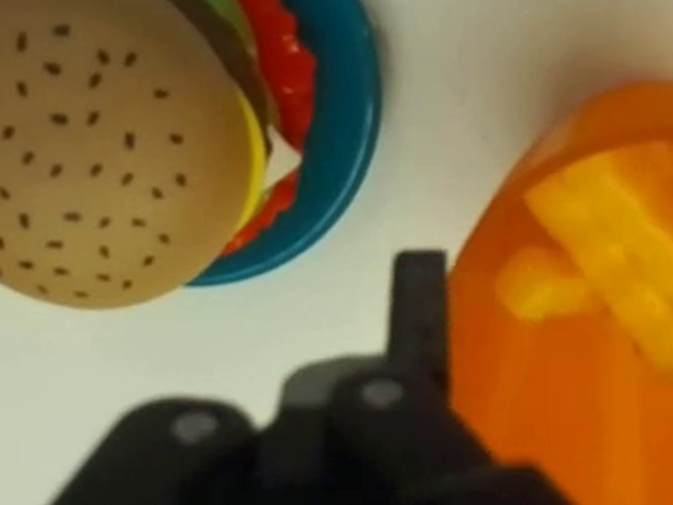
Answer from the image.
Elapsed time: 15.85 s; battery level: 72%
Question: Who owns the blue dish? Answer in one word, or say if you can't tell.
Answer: Unknown

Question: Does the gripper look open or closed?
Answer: Hard to tell

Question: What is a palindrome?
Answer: A palindrome is a word or phrase that reads the same forwards and backwards.

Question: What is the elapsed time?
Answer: 15.85 s

Question: in the picture how much farther away the toy burger near (x=84, y=129) is than pixel (x=350, y=393)
(in cm) No need to be exact. Number only.
Answer: 9

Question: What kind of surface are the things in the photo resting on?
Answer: They are resting on a plain white surface.

